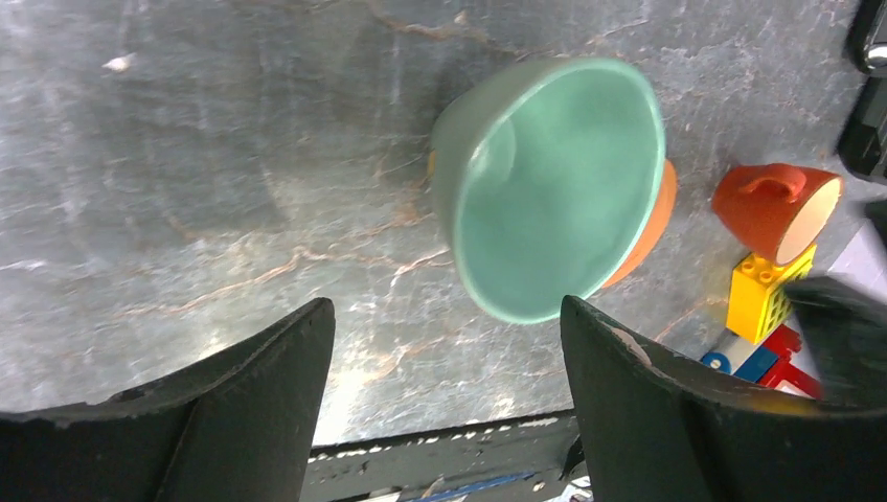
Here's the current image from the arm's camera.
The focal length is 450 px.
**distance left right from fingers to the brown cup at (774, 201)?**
Right 20.2 cm.

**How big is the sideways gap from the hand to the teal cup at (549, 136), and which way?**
Right 4.1 cm.

